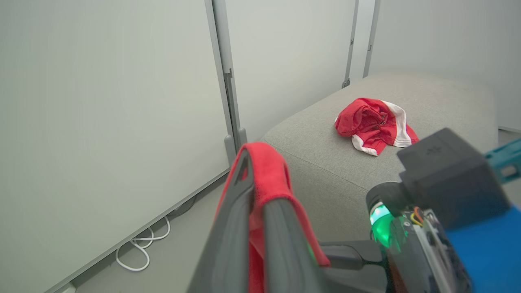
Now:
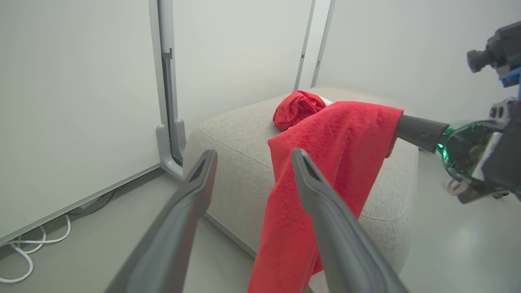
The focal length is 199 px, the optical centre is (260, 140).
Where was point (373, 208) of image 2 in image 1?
hidden
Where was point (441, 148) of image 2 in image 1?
moved
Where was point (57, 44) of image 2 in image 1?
[149, 86]
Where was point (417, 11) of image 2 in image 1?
out of view
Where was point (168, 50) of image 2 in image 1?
[228, 70]
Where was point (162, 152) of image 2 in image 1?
[230, 158]
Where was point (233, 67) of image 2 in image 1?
[284, 71]
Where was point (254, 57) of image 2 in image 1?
[302, 57]
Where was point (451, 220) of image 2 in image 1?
out of view
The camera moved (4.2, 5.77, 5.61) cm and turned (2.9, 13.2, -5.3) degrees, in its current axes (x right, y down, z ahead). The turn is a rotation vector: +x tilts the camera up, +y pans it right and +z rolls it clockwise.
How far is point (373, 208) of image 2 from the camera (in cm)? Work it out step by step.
Same point in image 1: hidden, so can't triangulate
Depth by eye: about 32.8 cm
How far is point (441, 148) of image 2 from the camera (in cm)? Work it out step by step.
Same point in image 1: it moved, so can't triangulate
Depth by eye: about 14.1 cm
